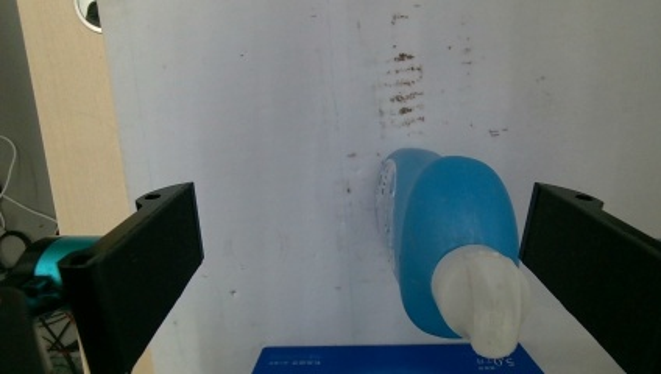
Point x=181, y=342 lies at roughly thirty-four centimetres from the camera.
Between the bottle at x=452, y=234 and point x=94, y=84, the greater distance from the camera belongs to point x=94, y=84.
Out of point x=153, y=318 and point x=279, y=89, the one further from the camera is point x=279, y=89.
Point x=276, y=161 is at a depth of thirty-one centimetres.
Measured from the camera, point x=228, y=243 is thirty-two centimetres away.
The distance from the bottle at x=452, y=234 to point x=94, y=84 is thirty-five centimetres.
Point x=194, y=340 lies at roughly thirty-three centimetres from the camera.
